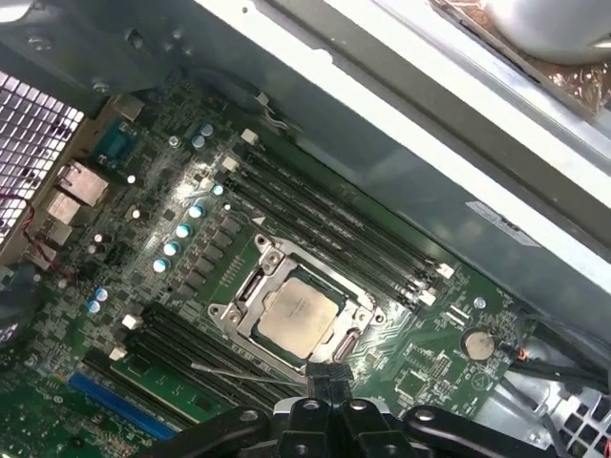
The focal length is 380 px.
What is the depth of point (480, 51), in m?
0.277
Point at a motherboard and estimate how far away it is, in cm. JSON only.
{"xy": [220, 262], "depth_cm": 25.2}
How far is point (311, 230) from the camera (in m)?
0.252
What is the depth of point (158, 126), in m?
0.247
